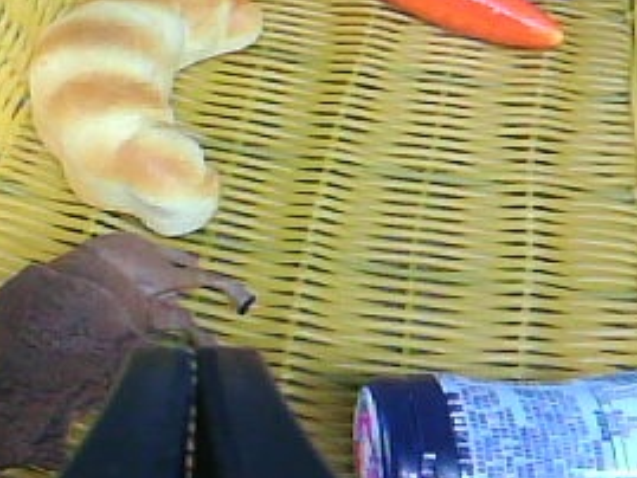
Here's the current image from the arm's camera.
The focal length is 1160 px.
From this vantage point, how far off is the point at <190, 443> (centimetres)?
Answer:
Close to 9.7 centimetres.
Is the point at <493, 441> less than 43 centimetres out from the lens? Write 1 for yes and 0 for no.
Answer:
1
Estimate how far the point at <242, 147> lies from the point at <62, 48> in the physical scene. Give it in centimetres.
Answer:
About 7.1 centimetres apart.
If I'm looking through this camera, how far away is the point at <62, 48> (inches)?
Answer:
14.8 inches.
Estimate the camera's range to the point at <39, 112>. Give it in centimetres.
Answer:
Roughly 37.5 centimetres from the viewpoint.
